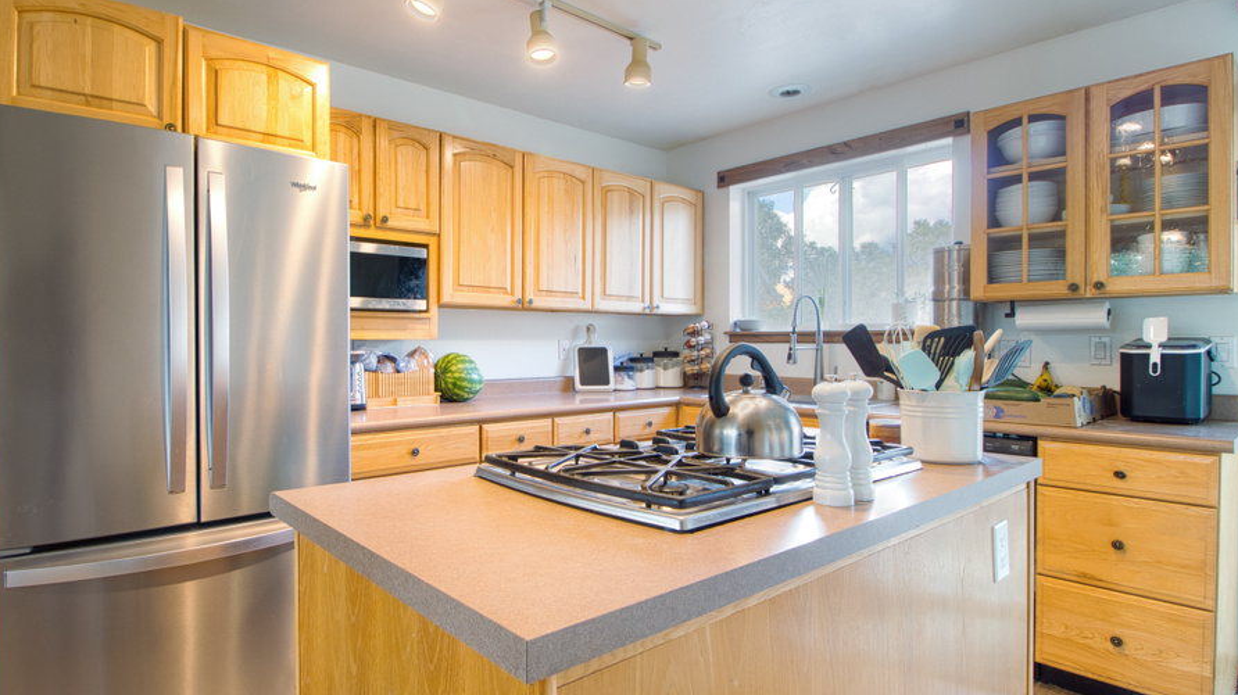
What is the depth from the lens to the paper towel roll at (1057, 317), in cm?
259.0
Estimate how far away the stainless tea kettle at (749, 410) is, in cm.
122.5
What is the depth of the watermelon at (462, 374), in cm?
311.7
